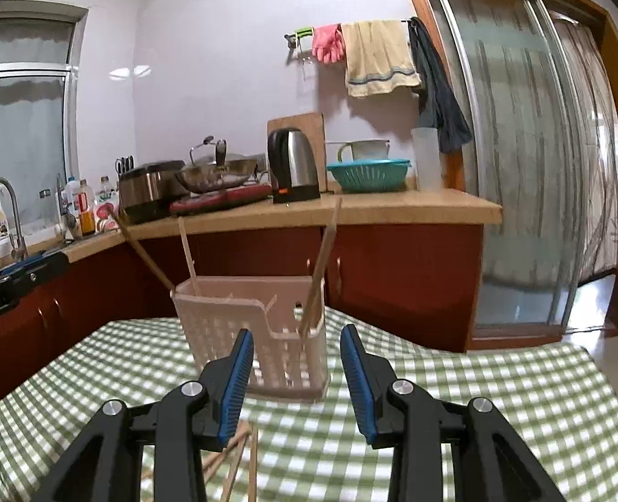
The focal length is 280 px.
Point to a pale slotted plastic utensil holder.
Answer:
(227, 337)

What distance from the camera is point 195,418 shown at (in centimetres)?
6.3

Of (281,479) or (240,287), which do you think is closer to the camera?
(281,479)

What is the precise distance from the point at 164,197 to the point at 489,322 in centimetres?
179.6

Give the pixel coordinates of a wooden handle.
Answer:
[321,270]

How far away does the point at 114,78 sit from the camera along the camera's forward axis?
1.16m

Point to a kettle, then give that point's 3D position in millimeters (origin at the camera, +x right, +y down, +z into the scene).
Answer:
(294, 164), at (-41, -253, 778)

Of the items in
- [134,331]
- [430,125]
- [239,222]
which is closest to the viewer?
[134,331]

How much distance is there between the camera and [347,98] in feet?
3.41

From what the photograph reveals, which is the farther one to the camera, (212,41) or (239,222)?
(212,41)

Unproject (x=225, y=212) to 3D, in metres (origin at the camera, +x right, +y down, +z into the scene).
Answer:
(-0.246, -0.117, 0.788)

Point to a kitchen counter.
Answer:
(384,209)

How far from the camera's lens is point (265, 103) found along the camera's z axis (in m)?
1.14

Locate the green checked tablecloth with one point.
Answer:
(526,413)

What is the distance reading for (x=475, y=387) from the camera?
0.912 feet

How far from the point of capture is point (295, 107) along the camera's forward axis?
1112 mm

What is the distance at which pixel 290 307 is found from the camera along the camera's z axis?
0.33 meters

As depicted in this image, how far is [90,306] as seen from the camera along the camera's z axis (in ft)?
2.25

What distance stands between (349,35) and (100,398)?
133.1cm

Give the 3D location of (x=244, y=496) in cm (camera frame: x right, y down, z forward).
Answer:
(-5.7, 23.0, 17.7)

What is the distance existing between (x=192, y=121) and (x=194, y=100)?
0.407ft

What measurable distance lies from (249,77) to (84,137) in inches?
38.78

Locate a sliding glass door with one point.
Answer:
(532,166)
